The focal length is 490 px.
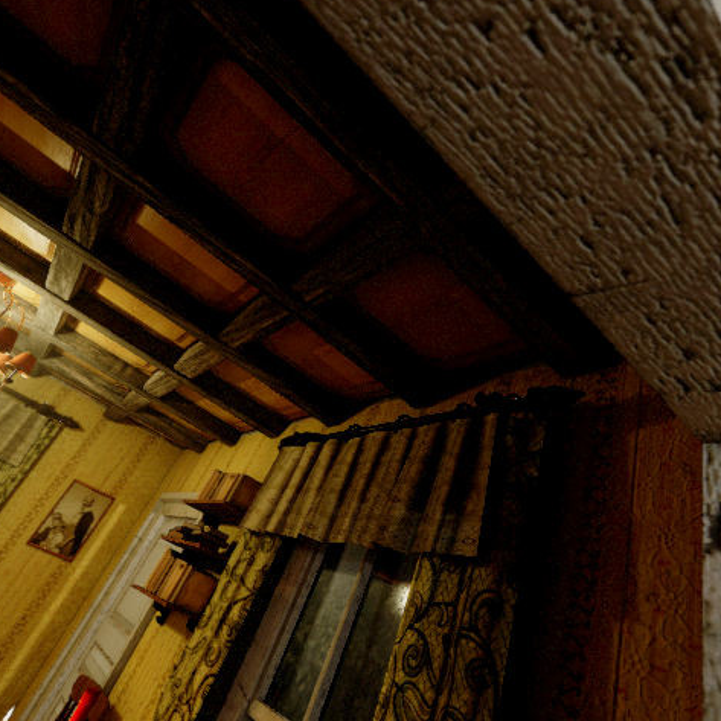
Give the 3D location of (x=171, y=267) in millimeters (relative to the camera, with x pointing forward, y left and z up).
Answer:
(2511, 930, 474)

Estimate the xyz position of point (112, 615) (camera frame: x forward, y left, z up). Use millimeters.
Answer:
(4382, 2018, -2079)

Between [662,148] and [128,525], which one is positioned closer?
[662,148]

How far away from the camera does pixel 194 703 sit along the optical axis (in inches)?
85.9

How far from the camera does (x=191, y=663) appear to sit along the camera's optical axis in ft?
7.85

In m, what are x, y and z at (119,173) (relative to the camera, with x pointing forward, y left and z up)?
(1.82, 0.87, 0.69)

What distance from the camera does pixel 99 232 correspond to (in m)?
2.28

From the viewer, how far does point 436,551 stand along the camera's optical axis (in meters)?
1.47

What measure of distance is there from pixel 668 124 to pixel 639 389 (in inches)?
53.1

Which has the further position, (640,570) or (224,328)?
(224,328)

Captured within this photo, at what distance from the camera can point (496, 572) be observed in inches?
52.3

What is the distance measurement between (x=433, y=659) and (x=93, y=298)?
2.88 metres

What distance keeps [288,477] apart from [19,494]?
145 inches

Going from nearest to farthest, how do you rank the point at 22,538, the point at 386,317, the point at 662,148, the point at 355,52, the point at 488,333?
the point at 662,148 → the point at 355,52 → the point at 488,333 → the point at 386,317 → the point at 22,538

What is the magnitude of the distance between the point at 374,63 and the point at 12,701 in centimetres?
608

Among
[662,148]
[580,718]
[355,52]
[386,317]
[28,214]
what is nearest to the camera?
[662,148]

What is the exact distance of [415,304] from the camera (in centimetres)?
197

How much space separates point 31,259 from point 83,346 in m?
0.98

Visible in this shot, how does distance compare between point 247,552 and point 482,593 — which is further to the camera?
point 247,552

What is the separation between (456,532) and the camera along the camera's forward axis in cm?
145

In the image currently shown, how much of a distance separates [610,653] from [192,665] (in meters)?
1.94

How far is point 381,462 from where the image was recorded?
2001 millimetres

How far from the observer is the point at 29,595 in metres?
4.86
